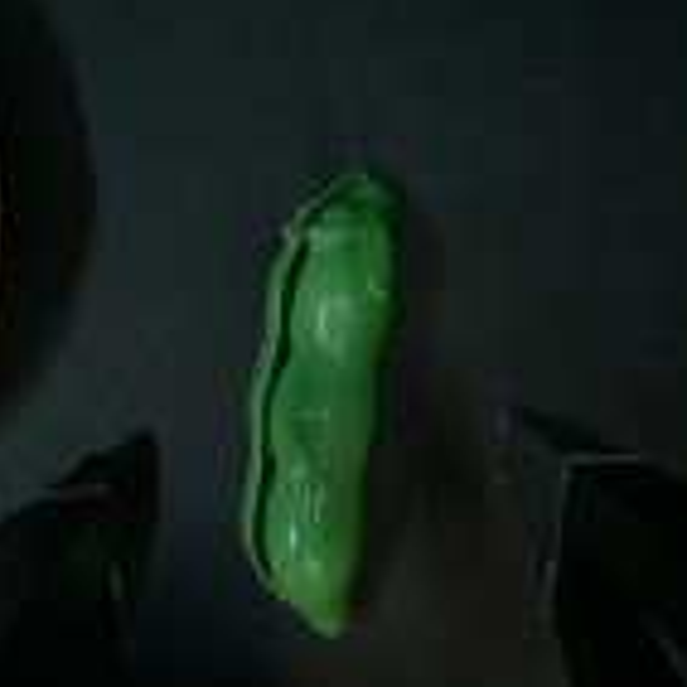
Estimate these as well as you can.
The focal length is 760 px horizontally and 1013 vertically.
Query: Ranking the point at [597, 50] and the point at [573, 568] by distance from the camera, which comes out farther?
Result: The point at [597, 50]
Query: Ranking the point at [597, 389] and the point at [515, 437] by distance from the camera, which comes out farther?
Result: The point at [597, 389]
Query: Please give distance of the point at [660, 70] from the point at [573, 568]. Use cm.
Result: 11.1 cm
